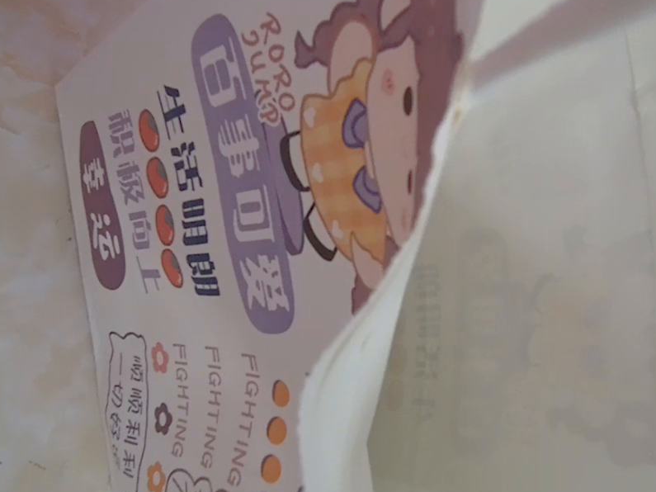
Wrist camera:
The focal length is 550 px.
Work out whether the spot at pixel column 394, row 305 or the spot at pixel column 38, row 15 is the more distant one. spot at pixel column 38, row 15
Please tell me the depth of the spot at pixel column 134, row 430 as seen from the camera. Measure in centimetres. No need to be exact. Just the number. 25
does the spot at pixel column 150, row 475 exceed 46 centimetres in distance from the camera nope
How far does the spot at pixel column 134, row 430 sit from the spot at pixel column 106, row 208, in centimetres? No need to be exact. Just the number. 10
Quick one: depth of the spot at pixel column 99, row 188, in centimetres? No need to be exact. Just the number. 26
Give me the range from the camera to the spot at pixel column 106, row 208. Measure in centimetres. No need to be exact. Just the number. 25
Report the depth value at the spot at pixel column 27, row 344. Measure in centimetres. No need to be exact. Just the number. 27
